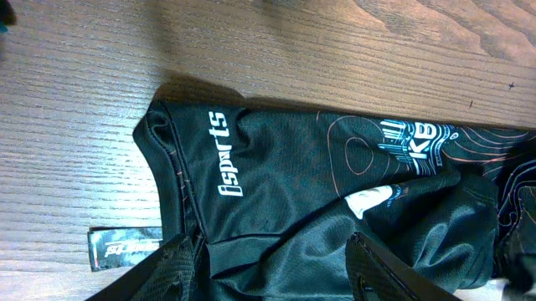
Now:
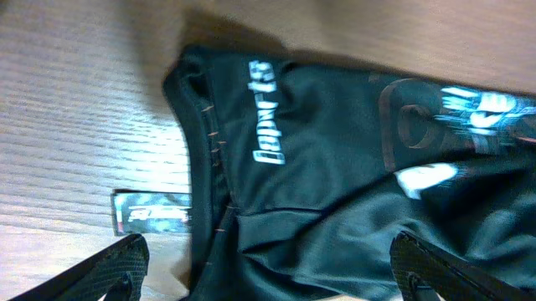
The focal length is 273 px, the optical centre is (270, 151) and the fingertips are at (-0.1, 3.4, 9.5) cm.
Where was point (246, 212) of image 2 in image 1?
[214, 241]
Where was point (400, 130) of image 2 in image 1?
[347, 159]
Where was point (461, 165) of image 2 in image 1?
[402, 186]
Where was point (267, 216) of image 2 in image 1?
[233, 242]
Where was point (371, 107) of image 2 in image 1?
[319, 142]
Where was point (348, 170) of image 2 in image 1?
[302, 197]
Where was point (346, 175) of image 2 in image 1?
[300, 202]
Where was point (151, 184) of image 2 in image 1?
[125, 220]
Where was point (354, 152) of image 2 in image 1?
[306, 181]
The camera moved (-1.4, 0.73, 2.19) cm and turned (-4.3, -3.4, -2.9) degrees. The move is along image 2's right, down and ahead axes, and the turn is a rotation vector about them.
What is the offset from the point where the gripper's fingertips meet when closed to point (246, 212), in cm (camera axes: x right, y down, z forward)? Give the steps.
Same point in image 1: (214, 241)
Lens distortion: small
Without the rotation = (214, 241) rotated by (4.3, 3.4, 2.9) degrees = (228, 216)
Disparity in x = 228 − 246 = -18 px
Pixels from centre = 228 − 270 = -42 px
Depth = (focal length × move right − pixels from centre × move ahead) ÷ disparity = (273 × (-1.4) − (-42) × 2.19) ÷ (-18) = (-382.2 − (-91.98)) ÷ (-18) = -290.22 ÷ (-18) = 16.1 cm
Right of the camera = (x − centre x) × depth ÷ focal length = (246 − 270) × 16.1 ÷ 273 = -1.4 cm
Down from the camera = (y − centre y) × depth ÷ focal length = (212 − 151) × 16.1 ÷ 273 = 3.6 cm
From the fingertips = (right, down, depth) − fingertips = (-1.4, 3.6, 16.1) − (-0.1, 3.4, 9.5) = (-1.3, 0.2, 6.6) cm
Between the fingers? no
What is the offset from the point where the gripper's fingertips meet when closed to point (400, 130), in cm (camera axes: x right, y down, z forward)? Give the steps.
Same point in image 1: (347, 159)
Lens distortion: small
Without the rotation = (347, 159) rotated by (4.3, 3.4, 2.9) degrees = (365, 143)
Disparity in x = 365 − 400 = -35 px
Pixels from centre = 365 − 270 = 95 px
Depth = (focal length × move right − pixels from centre × move ahead) ÷ disparity = (273 × (-1.4) − 95 × 2.19) ÷ (-35) = (-382.2 − 208.05) ÷ (-35) = -590.25 ÷ (-35) = 16.9 cm
Right of the camera = (x − centre x) × depth ÷ focal length = (400 − 270) × 16.9 ÷ 273 = 8.0 cm
Down from the camera = (y − centre y) × depth ÷ focal length = (130 − 151) × 16.9 ÷ 273 = -1.3 cm
From the fingertips = (right, down, depth) − fingertips = (8.0, -1.3, 16.9) − (-0.1, 3.4, 9.5) = (8.1, -4.7, 7.4) cm
Between the fingers? no
